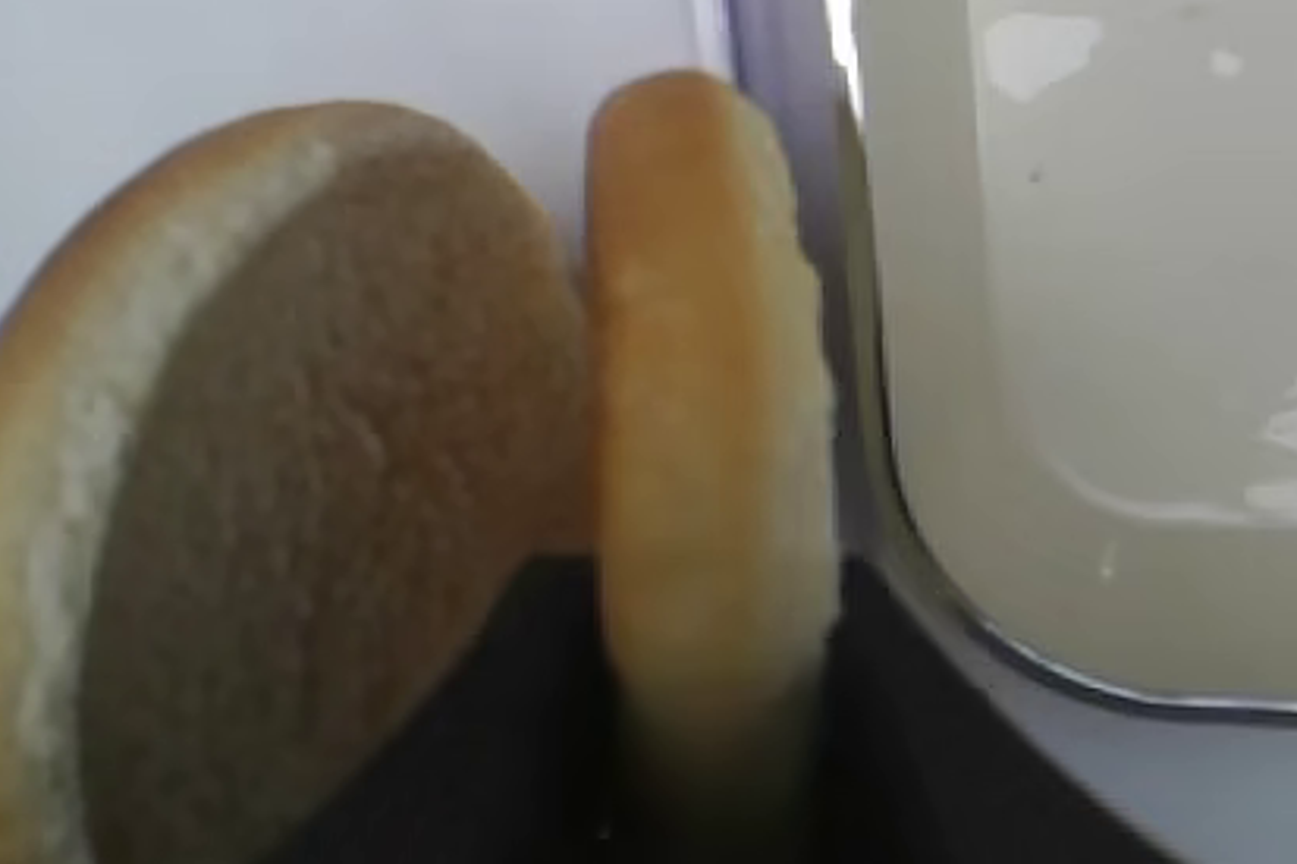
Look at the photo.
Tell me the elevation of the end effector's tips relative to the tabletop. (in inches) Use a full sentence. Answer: To bring its tips level with the tabletop, the hand must descend 2.7 in.
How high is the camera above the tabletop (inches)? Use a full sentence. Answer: The lens's height over the tabletop is 6.9 in.
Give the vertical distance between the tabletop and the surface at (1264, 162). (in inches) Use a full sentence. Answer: The surface at (1264, 162) is 0.0 in above the tabletop.
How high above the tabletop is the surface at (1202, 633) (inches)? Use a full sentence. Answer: Relative to the tabletop, the height of the surface at (1202, 633) is 0.7 in.
